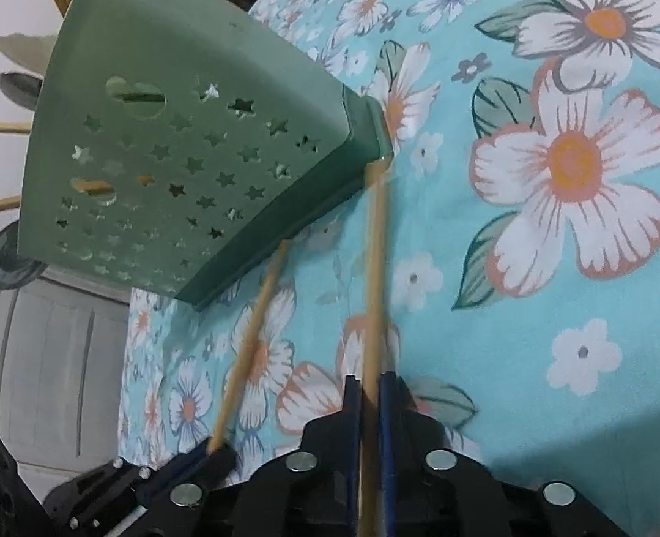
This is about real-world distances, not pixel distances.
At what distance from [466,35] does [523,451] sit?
0.158 m

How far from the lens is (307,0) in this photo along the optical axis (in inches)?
12.75

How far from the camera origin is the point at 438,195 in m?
0.123

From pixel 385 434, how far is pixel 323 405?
0.167 feet

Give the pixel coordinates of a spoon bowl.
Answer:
(18,86)

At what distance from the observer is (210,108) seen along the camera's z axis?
0.126m

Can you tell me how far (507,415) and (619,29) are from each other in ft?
0.424

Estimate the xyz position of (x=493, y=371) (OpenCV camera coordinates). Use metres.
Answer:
(0.043, 0.027, 0.089)

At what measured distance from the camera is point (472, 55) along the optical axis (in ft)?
0.418

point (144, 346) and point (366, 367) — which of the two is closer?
point (366, 367)

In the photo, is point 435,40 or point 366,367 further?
point 435,40

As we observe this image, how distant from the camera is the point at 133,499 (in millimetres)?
162

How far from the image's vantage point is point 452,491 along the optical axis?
6.4 cm

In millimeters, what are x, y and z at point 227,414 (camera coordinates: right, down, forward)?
(-56, 75, 182)

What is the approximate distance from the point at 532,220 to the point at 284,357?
0.114 metres

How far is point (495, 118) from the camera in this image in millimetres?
112

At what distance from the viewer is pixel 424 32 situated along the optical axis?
0.155 m

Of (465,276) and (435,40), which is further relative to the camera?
(435,40)
